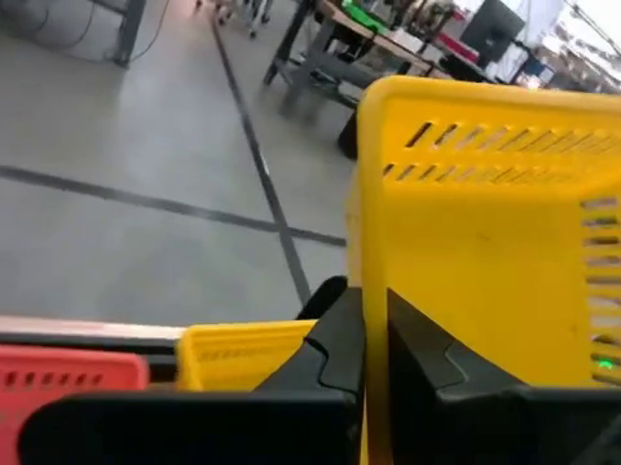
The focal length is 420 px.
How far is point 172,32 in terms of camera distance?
353.5 centimetres

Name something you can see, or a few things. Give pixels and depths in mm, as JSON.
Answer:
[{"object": "held basket", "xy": [538, 246], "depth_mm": 184}, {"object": "yellow basket", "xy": [361, 258], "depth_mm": 93}]

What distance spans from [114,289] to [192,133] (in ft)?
4.124

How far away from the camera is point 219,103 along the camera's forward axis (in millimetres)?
2884

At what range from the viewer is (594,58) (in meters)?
3.725

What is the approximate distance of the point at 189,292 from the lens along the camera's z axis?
1523 mm

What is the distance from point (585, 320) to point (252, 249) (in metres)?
1.735

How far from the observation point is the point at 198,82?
2982 mm

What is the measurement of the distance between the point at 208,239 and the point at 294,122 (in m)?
1.776

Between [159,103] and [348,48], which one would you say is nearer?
[159,103]

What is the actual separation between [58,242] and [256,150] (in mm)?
1394

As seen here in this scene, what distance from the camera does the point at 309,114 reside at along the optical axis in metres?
3.606

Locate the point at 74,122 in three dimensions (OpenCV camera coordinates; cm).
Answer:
(-107.5, -50.5, 196.7)

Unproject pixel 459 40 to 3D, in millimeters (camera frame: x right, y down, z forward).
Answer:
(1256, -1612, 3444)

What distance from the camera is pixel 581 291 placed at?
0.600 ft

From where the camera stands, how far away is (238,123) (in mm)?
2798

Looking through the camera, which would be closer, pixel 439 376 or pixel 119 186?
pixel 439 376

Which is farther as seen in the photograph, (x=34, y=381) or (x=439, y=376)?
(x=34, y=381)
